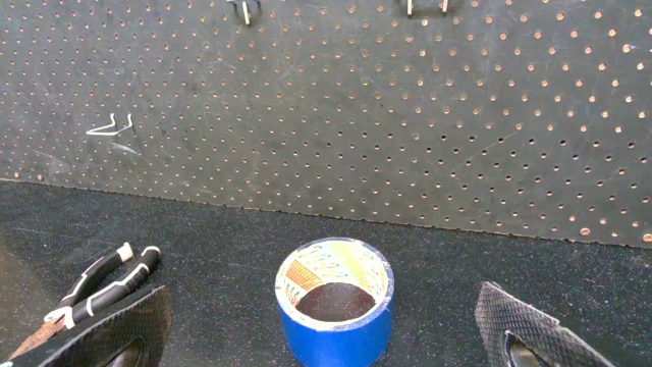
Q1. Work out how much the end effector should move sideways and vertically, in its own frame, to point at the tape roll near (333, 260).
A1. Move 0.005 m to the right and 0.121 m down.

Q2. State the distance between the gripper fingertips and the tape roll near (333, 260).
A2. That's about 0.196 m.

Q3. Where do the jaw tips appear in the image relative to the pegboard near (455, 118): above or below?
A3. In the image, the jaw tips are below the pegboard near (455, 118).

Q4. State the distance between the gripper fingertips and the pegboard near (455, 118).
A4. That's about 0.269 m.

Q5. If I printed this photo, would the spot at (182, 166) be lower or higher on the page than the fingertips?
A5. In the photo, the spot at (182, 166) appears higher than the fingertips.

